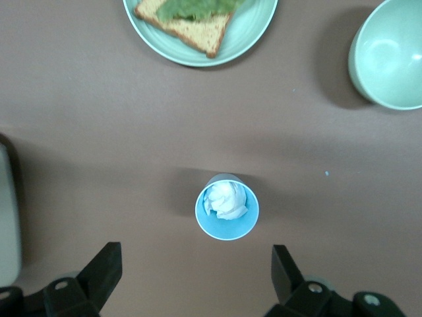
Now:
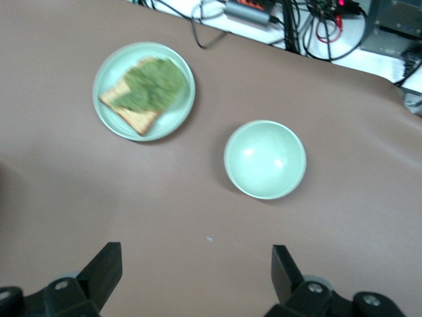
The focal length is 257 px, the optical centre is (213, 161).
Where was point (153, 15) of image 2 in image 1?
out of view
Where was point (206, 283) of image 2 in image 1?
[332, 223]
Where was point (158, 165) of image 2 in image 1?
[243, 95]
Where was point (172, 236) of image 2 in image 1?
[281, 180]
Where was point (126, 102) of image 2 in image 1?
[181, 7]
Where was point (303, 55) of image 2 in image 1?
out of view
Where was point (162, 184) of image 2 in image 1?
[254, 120]
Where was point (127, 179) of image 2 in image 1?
[205, 124]
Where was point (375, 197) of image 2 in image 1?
out of view
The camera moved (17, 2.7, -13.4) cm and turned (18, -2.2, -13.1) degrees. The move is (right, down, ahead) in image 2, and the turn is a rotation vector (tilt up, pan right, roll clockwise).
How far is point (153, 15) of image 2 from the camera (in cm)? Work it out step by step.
In image 1: out of view, so can't triangulate
Depth ≈ 54.8 cm
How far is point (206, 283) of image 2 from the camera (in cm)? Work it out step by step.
In image 1: (332, 223)
Lens distortion: small
With the camera's turn undone = (332, 223) rotated by (-18, 2.2, 13.1) degrees = (334, 354)
Disparity in x = 334 − 206 = 128 px
Pixels from centre = 334 − 213 = 121 px
Depth = (focal length × move right − pixels from centre × move ahead) / disparity = (257 × 17 − 121 × (-13.4)) / 128 = (4369 − (-1621.4)) / 128 = 5990.4 / 128 = 46.8 cm
